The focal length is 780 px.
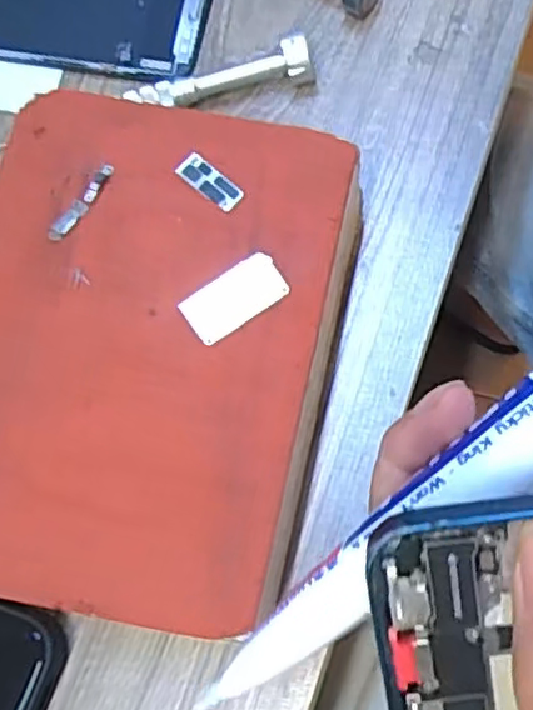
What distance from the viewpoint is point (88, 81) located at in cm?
32.3

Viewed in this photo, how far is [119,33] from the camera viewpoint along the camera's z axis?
32.3 cm

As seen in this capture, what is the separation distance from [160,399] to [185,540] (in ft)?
0.14

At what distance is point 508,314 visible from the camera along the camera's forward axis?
506 mm

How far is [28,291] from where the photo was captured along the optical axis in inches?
9.98

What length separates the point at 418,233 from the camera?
285 mm

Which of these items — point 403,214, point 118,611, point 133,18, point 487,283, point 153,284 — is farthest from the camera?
point 487,283

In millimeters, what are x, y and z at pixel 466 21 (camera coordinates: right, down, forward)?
(80, -134, 305)

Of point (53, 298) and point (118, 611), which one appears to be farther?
point (53, 298)

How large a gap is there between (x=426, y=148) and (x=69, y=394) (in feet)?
0.52

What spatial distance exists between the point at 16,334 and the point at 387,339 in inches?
4.75

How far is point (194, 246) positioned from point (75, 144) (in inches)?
2.14

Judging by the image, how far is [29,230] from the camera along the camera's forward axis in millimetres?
262

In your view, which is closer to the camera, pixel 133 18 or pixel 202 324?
pixel 202 324

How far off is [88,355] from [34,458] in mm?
33

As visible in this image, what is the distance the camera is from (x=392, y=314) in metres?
0.28

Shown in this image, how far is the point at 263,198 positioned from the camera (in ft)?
0.83

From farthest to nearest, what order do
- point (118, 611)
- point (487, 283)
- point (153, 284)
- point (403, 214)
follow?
point (487, 283), point (403, 214), point (153, 284), point (118, 611)

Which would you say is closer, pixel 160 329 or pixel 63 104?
pixel 160 329

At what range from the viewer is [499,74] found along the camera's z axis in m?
0.30

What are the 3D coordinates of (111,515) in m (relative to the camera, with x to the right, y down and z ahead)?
(-0.043, 0.046, 0.231)

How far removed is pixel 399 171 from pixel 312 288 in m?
0.08

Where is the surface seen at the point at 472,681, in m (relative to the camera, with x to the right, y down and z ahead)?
(0.045, 0.072, 0.165)
